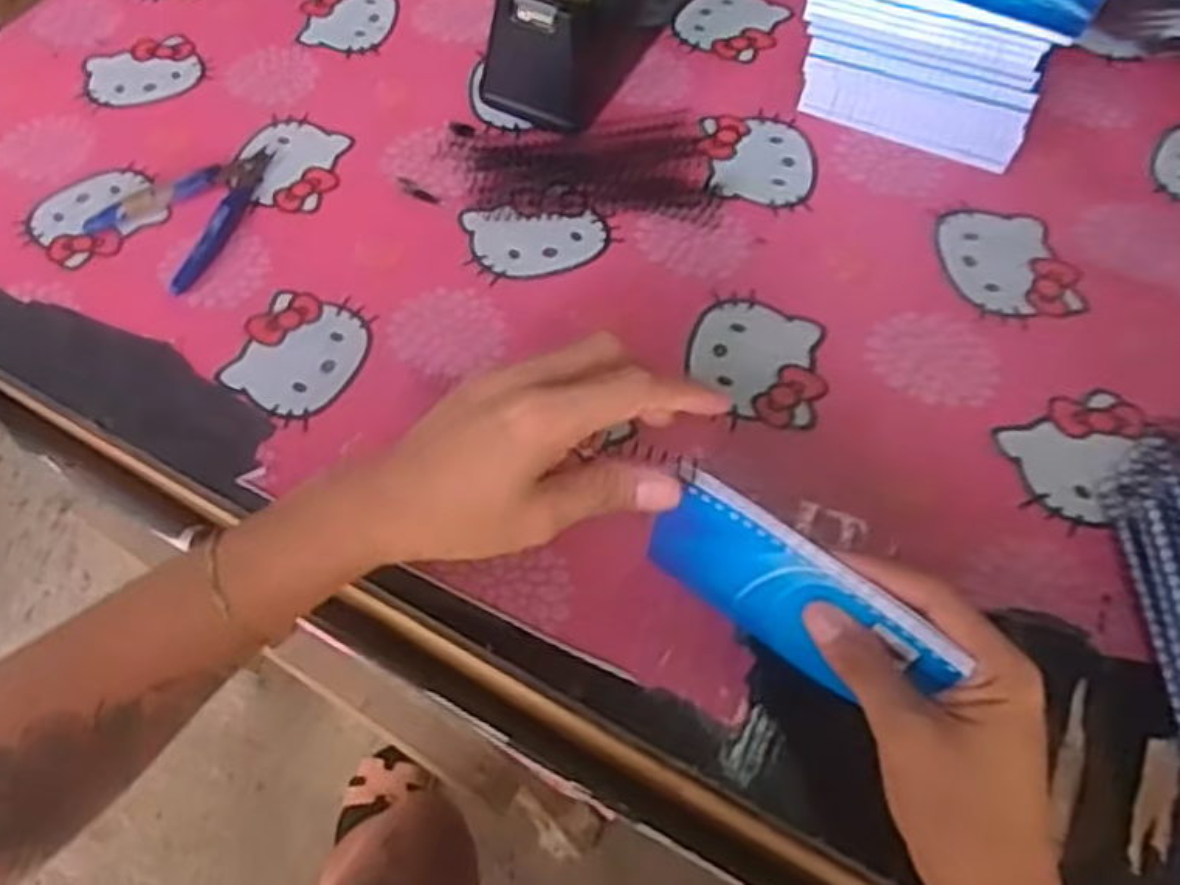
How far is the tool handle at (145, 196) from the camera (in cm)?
62.9
